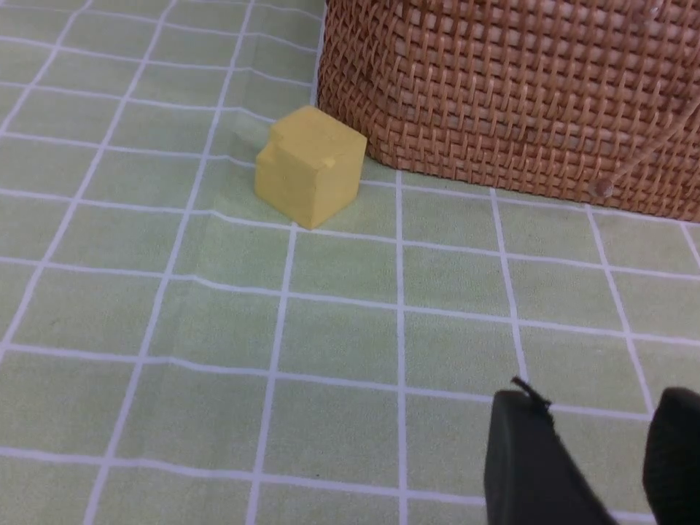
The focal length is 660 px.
How far away from the viewer does the spot at (573, 278) sit in cm?
Answer: approximately 30.0cm
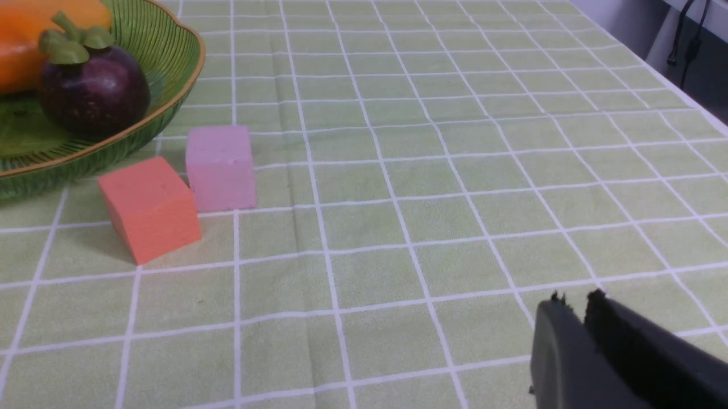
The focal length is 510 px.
How far away from the viewer does the spot at (470, 66) sit in cm?
Answer: approximately 46.6cm
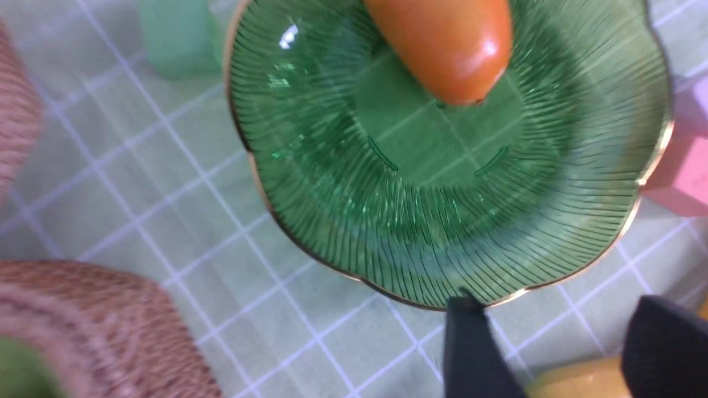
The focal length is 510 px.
How far away from the viewer does the spot at (487, 39) sit in cm?
Answer: approximately 25.4cm
